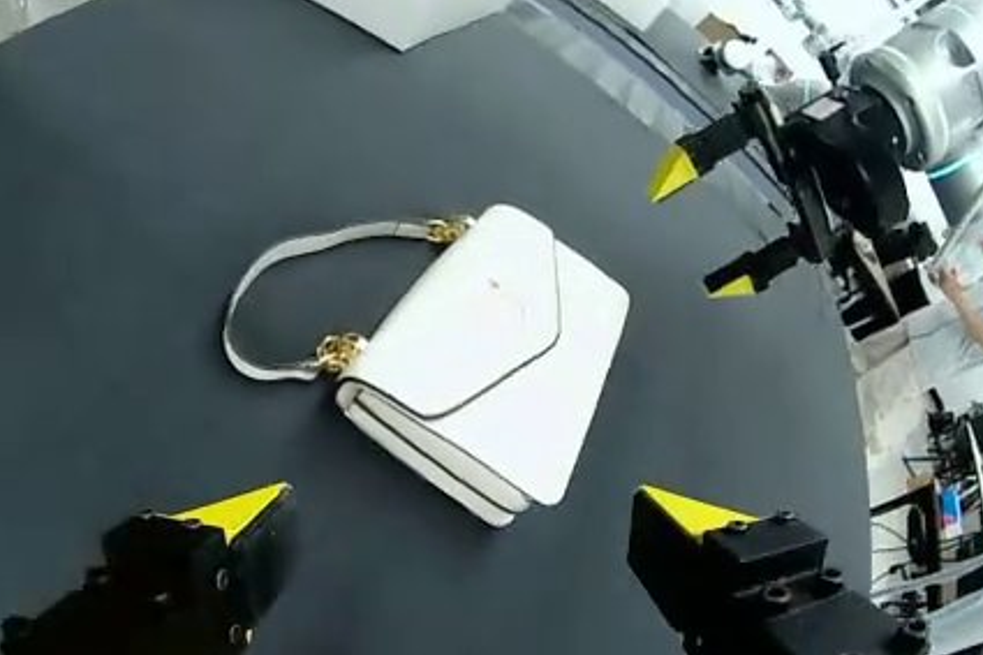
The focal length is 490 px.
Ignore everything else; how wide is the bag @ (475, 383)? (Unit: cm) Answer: ~23.5 cm.
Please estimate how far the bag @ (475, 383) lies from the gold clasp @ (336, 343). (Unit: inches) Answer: ~3.8 in.
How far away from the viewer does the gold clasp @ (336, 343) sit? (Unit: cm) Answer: ~30.7 cm.
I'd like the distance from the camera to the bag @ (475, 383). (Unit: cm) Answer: ~27.3 cm.
